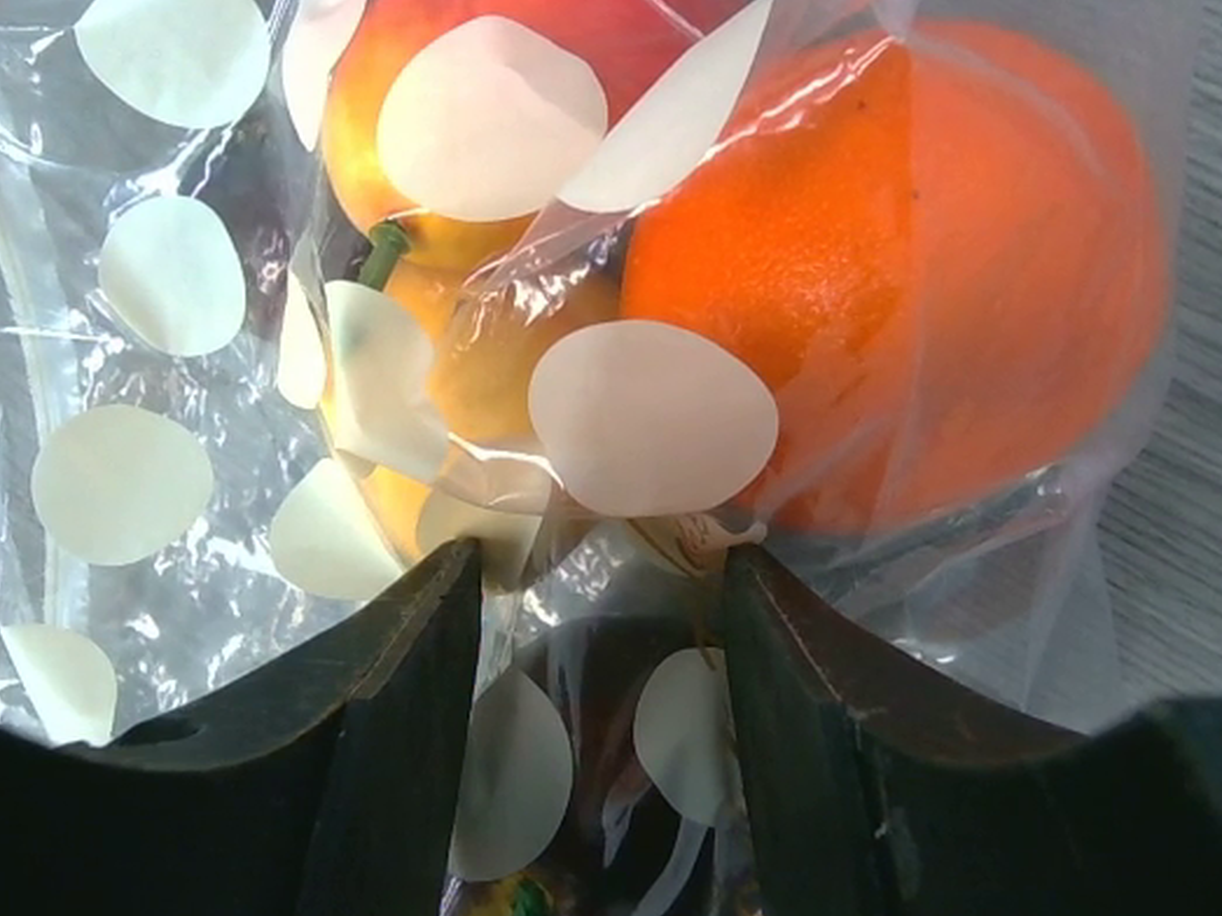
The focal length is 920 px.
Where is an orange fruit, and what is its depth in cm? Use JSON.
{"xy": [931, 279], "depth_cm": 9.9}
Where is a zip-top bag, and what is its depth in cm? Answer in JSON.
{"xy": [157, 349], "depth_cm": 16.4}
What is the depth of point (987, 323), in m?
0.102
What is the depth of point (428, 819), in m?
0.107
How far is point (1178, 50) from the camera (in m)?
0.154
